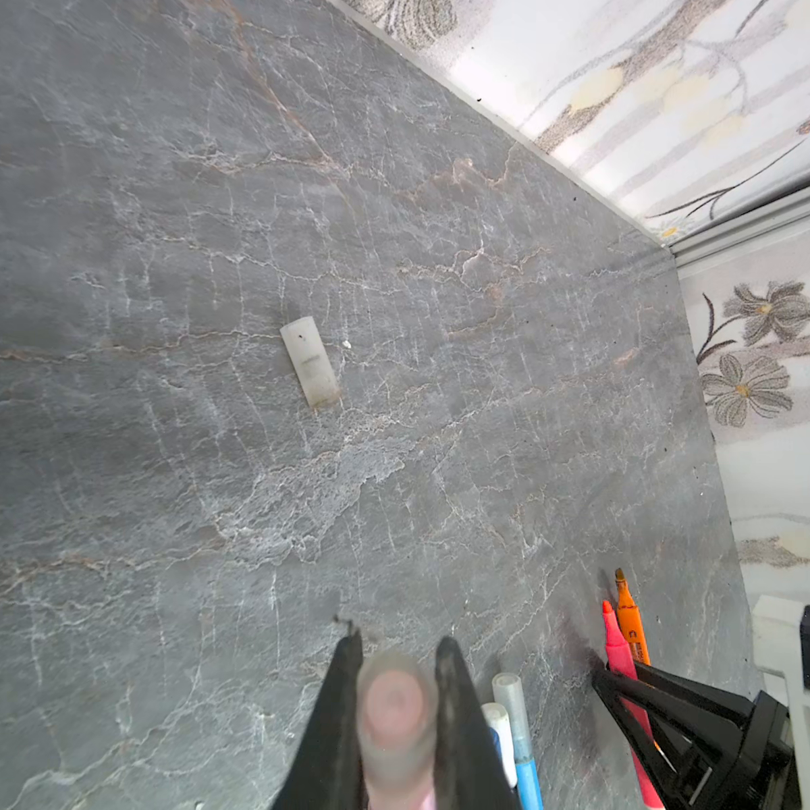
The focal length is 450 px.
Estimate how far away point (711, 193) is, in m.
0.59
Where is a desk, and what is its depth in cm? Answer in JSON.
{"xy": [19, 422], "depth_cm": 13.3}
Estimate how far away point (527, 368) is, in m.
0.33
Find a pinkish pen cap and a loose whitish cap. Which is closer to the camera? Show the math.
Pinkish pen cap: at (396, 709), depth ≈ 7.1 cm
Loose whitish cap: at (311, 361), depth ≈ 19.3 cm
Depths: 7.1 < 19.3
Answer: pinkish pen cap
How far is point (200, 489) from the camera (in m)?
0.16
